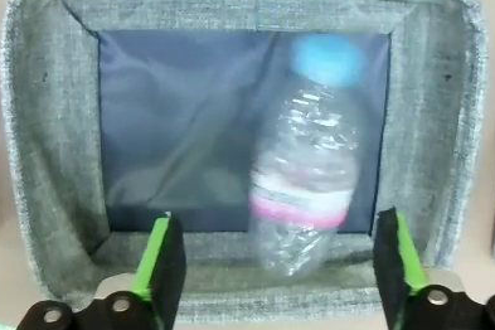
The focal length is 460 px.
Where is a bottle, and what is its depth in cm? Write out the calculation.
Pixel: (305, 173)
Edge pixels: (259, 145), (360, 166)
Span in the image = √((360 - 259)² + (166 - 145)²) = 103 px
Physical span ≈ 6.8 cm
Distance = focal length · physical span / span in the image = 460 · 6.8 / 103 = 30.4 cm
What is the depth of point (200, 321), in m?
0.281
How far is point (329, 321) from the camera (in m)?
0.375
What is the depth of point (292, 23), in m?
0.314
